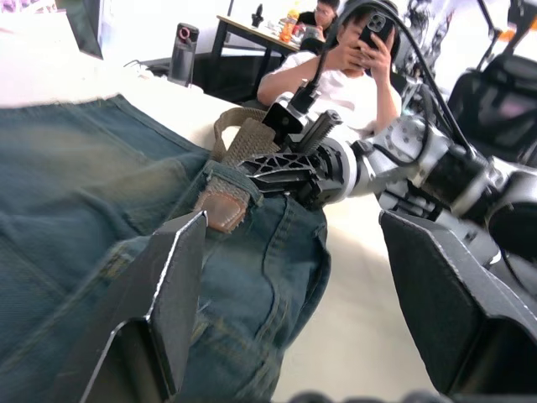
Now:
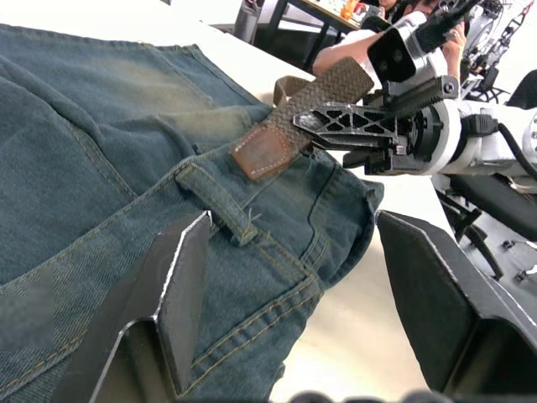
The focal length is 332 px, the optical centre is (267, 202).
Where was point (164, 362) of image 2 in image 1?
on the gripper
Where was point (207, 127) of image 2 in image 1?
[136, 190]
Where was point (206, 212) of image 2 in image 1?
moved
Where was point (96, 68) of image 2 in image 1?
[2, 142]
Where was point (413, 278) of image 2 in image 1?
on the gripper
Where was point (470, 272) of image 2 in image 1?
on the gripper
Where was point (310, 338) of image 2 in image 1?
out of view
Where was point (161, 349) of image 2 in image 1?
on the gripper
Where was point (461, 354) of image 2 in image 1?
on the gripper
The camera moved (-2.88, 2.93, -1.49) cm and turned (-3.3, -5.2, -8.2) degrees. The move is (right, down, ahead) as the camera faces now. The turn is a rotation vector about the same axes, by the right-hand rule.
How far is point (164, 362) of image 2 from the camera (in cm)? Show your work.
In image 1: it moves with the camera, so can't triangulate
Depth by eye ≈ 6.2 cm
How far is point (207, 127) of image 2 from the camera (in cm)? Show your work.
In image 1: (136, 190)
Lens distortion: small
Without the rotation = (136, 190) rotated by (3.3, 5.2, 8.2) degrees = (173, 155)
Shift in x = 173 - 207 = -34 px
Pixels from centre = 173 - 267 = -94 px
Depth = (focal length × move right - pixels from centre × move ahead) / shift = (332 × (-2.88) - (-94) × (-1.49)) / (-34) = (-956.16 - 140.06) / (-34) = -1096.22 / (-34) = 32.2 cm
